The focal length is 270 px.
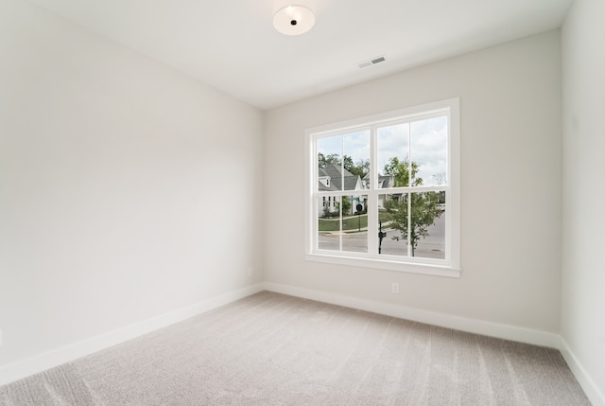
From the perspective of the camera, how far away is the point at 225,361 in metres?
2.25

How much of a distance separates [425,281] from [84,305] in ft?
10.7

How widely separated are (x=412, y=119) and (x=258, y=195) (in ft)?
7.83

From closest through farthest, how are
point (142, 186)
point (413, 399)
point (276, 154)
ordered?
1. point (413, 399)
2. point (142, 186)
3. point (276, 154)

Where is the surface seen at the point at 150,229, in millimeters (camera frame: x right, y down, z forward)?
(-1578, 275, 2852)

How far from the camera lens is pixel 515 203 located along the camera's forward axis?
2.56 metres

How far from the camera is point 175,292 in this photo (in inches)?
120

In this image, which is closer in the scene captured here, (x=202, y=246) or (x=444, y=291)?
(x=444, y=291)

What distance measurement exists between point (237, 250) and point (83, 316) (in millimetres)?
1826

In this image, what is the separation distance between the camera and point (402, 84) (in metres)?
3.16

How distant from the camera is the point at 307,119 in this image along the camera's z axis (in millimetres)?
3930

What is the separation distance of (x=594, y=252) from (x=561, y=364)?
3.31 feet

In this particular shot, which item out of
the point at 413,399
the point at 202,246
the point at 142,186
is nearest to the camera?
the point at 413,399

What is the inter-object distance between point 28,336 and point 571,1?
4.84 meters

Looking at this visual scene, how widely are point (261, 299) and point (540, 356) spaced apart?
2.96 m

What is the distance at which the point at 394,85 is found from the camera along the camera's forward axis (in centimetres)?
321

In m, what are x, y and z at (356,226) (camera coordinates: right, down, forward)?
(0.72, 0.31, 3.61)

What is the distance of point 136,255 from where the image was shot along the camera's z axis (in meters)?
2.73

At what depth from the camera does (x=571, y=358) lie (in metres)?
2.09

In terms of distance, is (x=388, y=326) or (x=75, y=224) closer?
(x=75, y=224)

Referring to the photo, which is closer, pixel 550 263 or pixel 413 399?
pixel 413 399

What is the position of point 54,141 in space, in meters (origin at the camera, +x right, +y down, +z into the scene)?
(-2.00, -0.50, 2.21)

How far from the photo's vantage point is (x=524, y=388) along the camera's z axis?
188 centimetres
